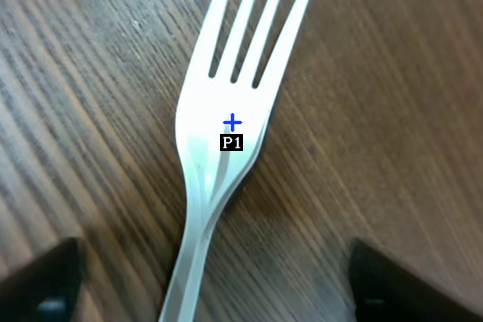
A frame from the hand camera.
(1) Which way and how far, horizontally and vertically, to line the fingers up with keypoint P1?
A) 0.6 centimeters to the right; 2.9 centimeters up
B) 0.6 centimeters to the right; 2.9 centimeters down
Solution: A) 0.6 centimeters to the right; 2.9 centimeters up
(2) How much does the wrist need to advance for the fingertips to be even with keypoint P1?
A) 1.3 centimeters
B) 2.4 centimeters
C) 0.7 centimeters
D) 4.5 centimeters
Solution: B) 2.4 centimeters
